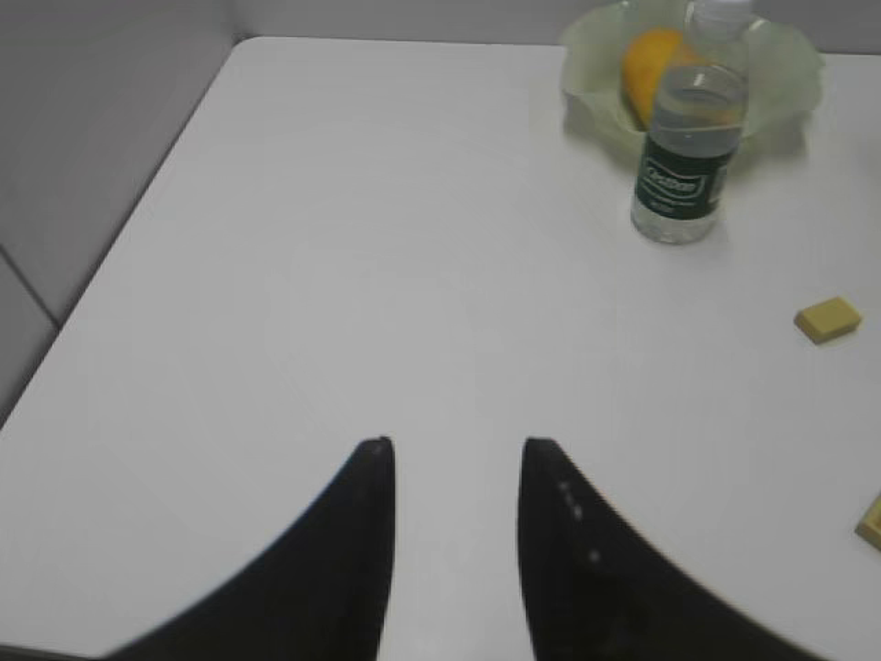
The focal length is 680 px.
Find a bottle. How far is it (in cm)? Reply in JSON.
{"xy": [693, 138], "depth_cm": 42.5}
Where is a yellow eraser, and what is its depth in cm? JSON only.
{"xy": [833, 317], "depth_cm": 42.3}
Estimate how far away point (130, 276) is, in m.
0.484
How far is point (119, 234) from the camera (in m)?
0.514
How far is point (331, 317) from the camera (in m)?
0.453
